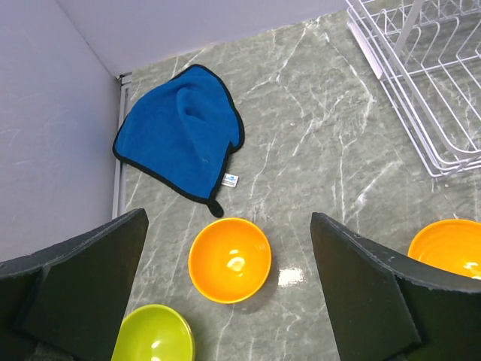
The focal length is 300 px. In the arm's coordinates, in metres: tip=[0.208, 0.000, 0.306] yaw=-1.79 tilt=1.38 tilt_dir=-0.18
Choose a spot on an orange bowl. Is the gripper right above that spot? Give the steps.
Orange bowl: pixel (229, 256)
Where the gripper would land: (278, 295)
Gap right in the picture ~ -0.067 m
Gap up in the picture ~ 0.053 m
Picture right, in the arm's axes = (cos(yaw), sin(yaw)) = (cos(-1.79), sin(-1.79)) = (-0.217, -0.976)
Picture up, in the arm's axes = (-sin(yaw), cos(yaw)) = (0.976, -0.217)
Move = gap right * picture right + gap up * picture up = -0.067 * (-0.217, -0.976) + 0.053 * (0.976, -0.217) = (0.066, 0.054) m
New position = tip + move = (0.208, 0.000) + (0.066, 0.054) = (0.274, 0.054) m
Length of the move = sqrt(0.066**2 + 0.054**2) = 0.085 m
Lined up (within 0.02 m)? 0.085 >= 0.02, so no
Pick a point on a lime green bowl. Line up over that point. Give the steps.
Lime green bowl: pixel (154, 334)
Where the gripper would land: (278, 295)
Gap right in the picture ~ -0.167 m
Gap up in the picture ~ -0.052 m
Picture right, in the arm's axes = (cos(yaw), sin(yaw)) = (cos(-1.79), sin(-1.79)) = (-0.217, -0.976)
Picture up, in the arm's axes = (-sin(yaw), cos(yaw)) = (0.976, -0.217)
Move = gap right * picture right + gap up * picture up = -0.167 * (-0.217, -0.976) + (-0.052) * (0.976, -0.217) = (-0.015, 0.174) m
New position = tip + move = (0.208, 0.000) + (-0.015, 0.174) = (0.193, 0.174) m
Length of the move = sqrt((-0.015)**2 + 0.174**2) = 0.175 m
Already lined up (within 0.02 m)? 0.175 >= 0.02, so no
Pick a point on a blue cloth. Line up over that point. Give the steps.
Blue cloth: pixel (179, 134)
Where the gripper would land: (278, 295)
Gap right in the picture ~ -0.175 m
Gap up in the picture ~ 0.291 m
Picture right, in the arm's axes = (cos(yaw), sin(yaw)) = (cos(-1.79), sin(-1.79)) = (-0.217, -0.976)
Picture up, in the arm's axes = (-sin(yaw), cos(yaw)) = (0.976, -0.217)
Move = gap right * picture right + gap up * picture up = -0.175 * (-0.217, -0.976) + 0.291 * (0.976, -0.217) = (0.322, 0.108) m
New position = tip + move = (0.208, 0.000) + (0.322, 0.108) = (0.530, 0.108) m
Length of the move = sqrt(0.322**2 + 0.108**2) = 0.340 m
Already lined up (within 0.02 m)? 0.340 >= 0.02, so no
